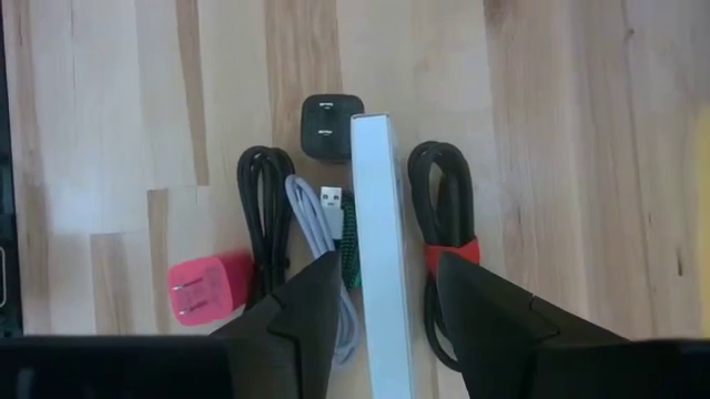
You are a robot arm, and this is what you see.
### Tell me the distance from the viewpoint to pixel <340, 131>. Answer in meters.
0.18 meters

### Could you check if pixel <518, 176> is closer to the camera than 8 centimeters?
no

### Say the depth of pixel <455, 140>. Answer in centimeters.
21 centimeters

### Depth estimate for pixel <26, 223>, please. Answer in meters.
0.25 meters

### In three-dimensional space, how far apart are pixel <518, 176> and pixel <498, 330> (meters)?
0.16 meters

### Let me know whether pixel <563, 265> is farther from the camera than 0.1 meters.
yes

